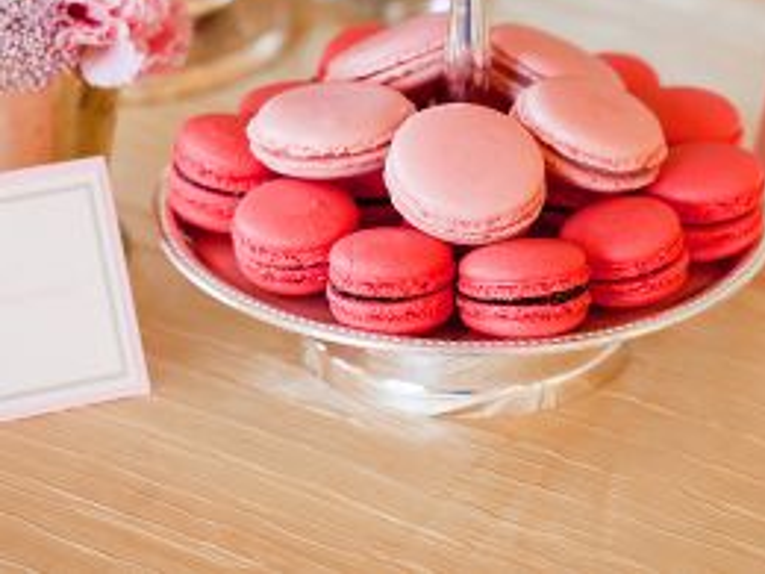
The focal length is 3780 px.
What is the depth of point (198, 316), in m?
1.114
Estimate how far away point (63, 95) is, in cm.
109.3
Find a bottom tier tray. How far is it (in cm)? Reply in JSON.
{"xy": [451, 351], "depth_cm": 100.9}
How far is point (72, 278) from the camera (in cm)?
105.2
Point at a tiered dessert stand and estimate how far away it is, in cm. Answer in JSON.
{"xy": [469, 78], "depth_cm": 107.3}
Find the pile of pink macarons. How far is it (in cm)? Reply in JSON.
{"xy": [475, 186], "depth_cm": 101.8}
